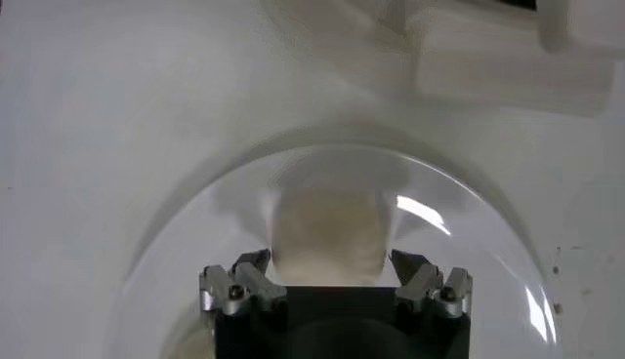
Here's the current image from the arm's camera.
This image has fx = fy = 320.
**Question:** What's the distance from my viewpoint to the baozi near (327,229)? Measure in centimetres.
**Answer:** 23.4

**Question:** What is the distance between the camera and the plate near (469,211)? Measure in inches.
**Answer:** 8.8

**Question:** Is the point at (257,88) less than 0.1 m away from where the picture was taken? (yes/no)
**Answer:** no

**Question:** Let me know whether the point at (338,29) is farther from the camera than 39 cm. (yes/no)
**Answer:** no

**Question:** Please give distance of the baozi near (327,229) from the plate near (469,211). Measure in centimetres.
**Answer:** 10.1

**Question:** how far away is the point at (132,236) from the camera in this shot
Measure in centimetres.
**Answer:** 23.5

